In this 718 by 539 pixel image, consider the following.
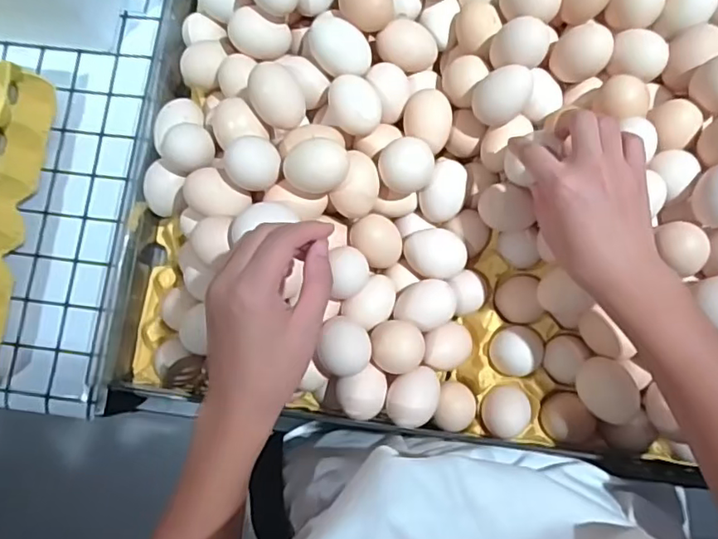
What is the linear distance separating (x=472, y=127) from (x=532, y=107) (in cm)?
5.3

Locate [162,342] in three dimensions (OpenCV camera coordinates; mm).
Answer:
(-181, 67, 514)

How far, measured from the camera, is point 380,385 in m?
0.465

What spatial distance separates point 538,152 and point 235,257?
226 millimetres

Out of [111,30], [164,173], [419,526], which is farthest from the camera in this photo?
[111,30]

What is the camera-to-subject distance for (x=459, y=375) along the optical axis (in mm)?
505

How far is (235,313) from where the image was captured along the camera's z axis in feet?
1.022

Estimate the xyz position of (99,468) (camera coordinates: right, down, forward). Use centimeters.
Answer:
(-64.3, 49.2, 138.7)

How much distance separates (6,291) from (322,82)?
348 millimetres

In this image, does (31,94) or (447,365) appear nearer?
(447,365)

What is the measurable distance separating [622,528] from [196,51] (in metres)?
0.510

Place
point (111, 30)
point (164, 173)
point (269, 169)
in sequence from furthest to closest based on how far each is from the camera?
point (111, 30)
point (164, 173)
point (269, 169)

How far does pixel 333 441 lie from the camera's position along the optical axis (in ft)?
1.567

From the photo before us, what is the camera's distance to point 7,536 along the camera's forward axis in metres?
1.585

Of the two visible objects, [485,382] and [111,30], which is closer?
[485,382]

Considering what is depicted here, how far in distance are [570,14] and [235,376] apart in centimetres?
40.0

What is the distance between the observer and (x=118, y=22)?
1.823ft

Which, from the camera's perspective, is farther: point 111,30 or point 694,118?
point 111,30

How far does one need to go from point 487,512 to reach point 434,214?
0.263 metres

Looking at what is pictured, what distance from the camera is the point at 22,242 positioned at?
52.6 cm

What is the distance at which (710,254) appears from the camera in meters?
0.431

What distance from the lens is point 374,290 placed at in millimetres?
484

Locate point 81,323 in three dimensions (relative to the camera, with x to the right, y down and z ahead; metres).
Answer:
(-0.259, 0.051, 0.523)
